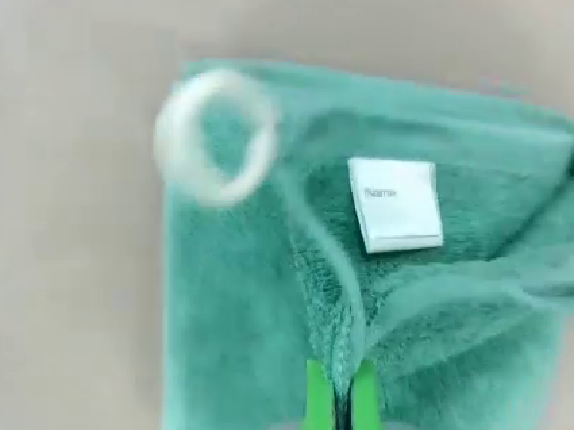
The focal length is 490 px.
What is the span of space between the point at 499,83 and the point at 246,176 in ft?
0.416

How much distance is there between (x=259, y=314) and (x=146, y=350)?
0.061m

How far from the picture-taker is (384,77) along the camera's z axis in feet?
0.690

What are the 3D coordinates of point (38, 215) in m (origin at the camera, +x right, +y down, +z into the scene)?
(-0.115, -0.002, 0.207)

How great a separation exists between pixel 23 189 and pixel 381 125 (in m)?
0.163

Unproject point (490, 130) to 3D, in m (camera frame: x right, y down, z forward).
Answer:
(0.087, -0.038, 0.196)

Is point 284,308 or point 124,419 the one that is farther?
point 124,419

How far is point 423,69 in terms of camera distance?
0.211m

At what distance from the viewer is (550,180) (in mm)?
202

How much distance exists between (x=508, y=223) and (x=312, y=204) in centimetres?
8.9

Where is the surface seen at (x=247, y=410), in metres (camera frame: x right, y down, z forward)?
(-0.018, 0.083, 0.198)

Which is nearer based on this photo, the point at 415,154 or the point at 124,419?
the point at 415,154

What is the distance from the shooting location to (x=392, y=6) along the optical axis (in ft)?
0.683

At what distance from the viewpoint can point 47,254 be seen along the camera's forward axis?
0.685 ft

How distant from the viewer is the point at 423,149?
196 millimetres

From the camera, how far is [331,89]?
20.3 centimetres

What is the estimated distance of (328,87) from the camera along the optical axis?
0.203 metres

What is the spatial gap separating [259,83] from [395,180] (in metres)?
0.070

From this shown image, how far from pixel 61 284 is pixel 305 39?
15.6 cm

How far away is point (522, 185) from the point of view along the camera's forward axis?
0.201m
